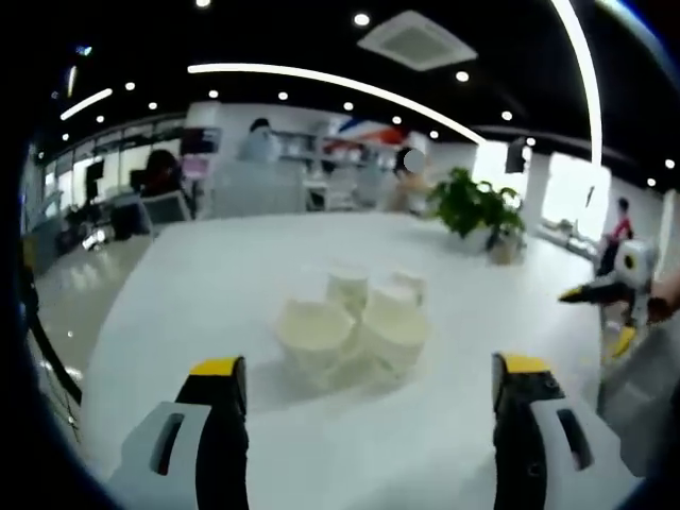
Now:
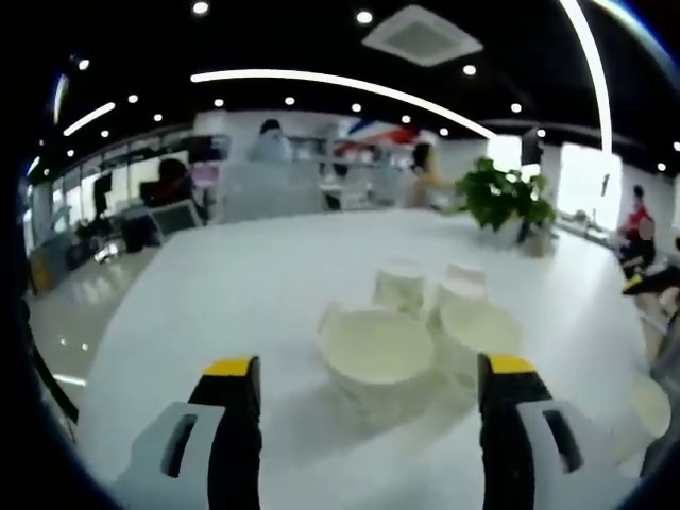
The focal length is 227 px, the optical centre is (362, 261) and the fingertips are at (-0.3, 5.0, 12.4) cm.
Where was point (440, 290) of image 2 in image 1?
[376, 292]
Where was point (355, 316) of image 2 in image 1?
[304, 306]
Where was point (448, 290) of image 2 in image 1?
[383, 293]
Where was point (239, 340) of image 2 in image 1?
[223, 326]
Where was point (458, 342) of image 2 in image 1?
[380, 336]
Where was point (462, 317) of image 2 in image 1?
[386, 316]
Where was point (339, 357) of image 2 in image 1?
[290, 337]
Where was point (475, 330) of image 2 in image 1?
[394, 328]
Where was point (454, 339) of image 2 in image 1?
[377, 333]
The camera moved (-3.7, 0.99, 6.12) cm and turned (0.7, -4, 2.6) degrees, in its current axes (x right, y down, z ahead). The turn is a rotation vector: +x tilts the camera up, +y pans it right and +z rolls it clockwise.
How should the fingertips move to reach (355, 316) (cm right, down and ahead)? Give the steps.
Match in image 1: (304, 306)
Lens distortion: too large to triangulate
Depth by eye ~ 17.2 cm
Right of the camera = (x - centre x) * depth / focal length = (355 - 362) * 17.2 / 227 = -0.5 cm
Down from the camera = (y - centre y) * depth / focal length = (316 - 261) * 17.2 / 227 = 4.2 cm
Offset = (right, down, depth) - fingertips = (-0.5, 4.2, 17.2) - (-0.3, 5.0, 12.4) = (-0.2, -0.8, 4.8) cm
Would closing now pinch that exact spot? no
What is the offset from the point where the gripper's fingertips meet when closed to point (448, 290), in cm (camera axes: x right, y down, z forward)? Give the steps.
Match in image 1: (383, 293)
Lens distortion: too large to triangulate
Depth by eye ~ 20.8 cm
Right of the camera ~ 8.3 cm
Down from the camera ~ 2.8 cm
Offset = (right, down, depth) - fingertips = (8.3, 2.8, 20.8) - (-0.3, 5.0, 12.4) = (8.6, -2.2, 8.4) cm
Would closing now pinch that exact spot? no
